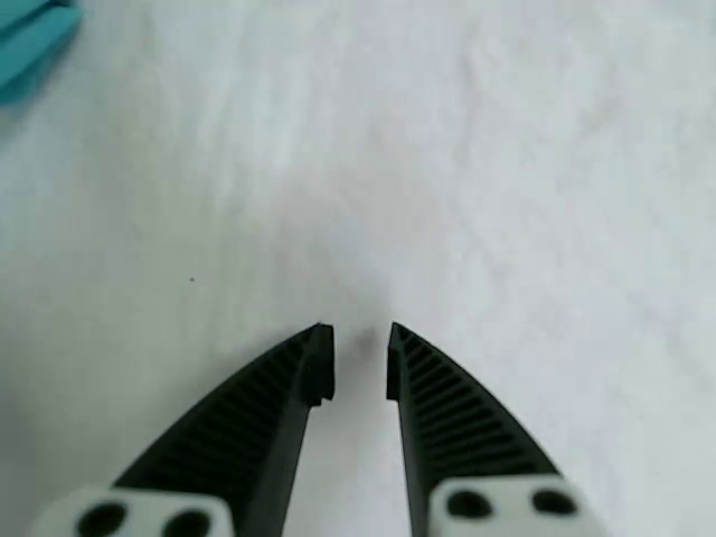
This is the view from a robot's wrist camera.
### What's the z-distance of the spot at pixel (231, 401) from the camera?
about 9.7 centimetres

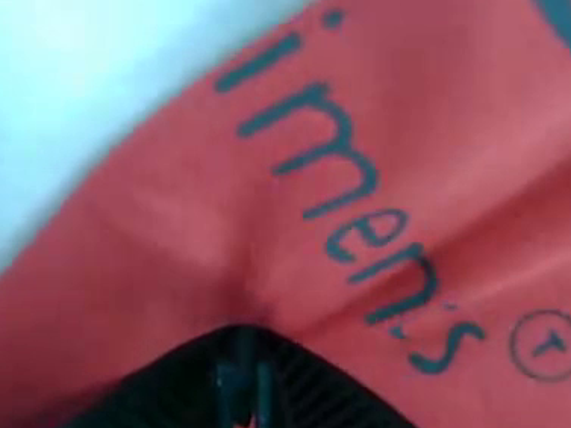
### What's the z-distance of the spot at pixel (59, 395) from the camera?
about 13.2 centimetres

